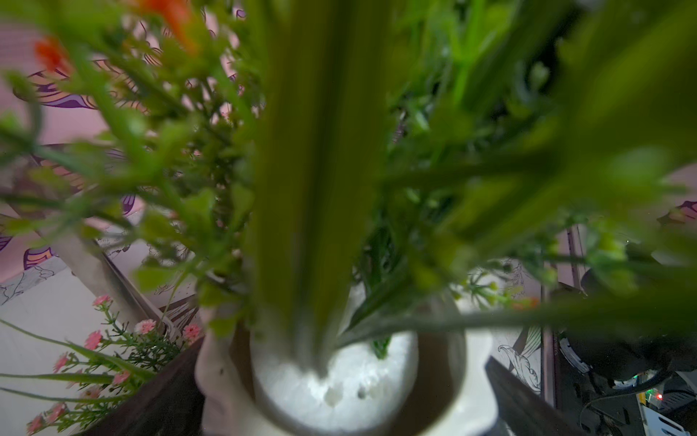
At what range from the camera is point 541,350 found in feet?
1.024

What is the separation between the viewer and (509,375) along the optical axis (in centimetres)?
7.7

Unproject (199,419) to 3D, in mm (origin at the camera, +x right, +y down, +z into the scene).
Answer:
(-40, 56, 71)

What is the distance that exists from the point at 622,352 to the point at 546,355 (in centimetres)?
6.8

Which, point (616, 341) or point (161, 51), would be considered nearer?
point (161, 51)

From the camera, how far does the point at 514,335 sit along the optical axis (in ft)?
1.072

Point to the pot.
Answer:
[335,381]

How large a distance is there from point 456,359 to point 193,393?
79mm

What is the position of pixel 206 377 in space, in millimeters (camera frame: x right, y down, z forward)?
(-35, 42, 66)

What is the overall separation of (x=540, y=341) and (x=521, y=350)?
34 millimetres

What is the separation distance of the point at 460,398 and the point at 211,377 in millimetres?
67

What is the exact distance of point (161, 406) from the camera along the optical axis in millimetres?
62

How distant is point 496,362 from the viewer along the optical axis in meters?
0.081

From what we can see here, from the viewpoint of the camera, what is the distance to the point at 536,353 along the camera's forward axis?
1.017 feet

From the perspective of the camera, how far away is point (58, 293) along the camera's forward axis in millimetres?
294

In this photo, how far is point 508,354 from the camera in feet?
1.013
